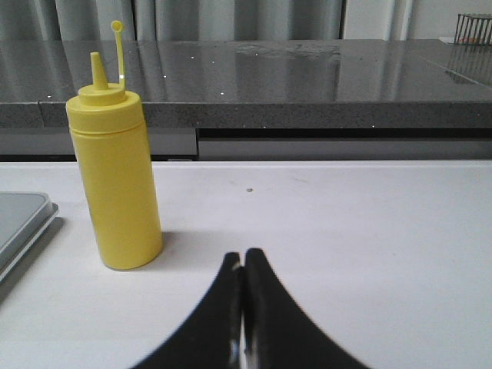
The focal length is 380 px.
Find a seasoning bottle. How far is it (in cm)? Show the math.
Location: (116, 177)
Edges: (76, 156), (148, 139)
Size in the image = √((148 − 76)² + (156 − 139)²) = 74 px
True size ≈ 6.1 cm
Depth = focal length × true size ÷ size in the image = 380 × 6.1 ÷ 74 = 31.3 cm
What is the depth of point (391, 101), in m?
0.54
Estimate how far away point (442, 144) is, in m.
0.59
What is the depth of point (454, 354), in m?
0.29
